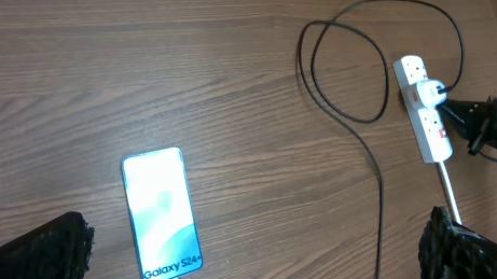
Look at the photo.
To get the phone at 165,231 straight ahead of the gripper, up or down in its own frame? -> down
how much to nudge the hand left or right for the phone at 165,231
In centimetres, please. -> left 11.9
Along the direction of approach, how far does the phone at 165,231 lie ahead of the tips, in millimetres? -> 255
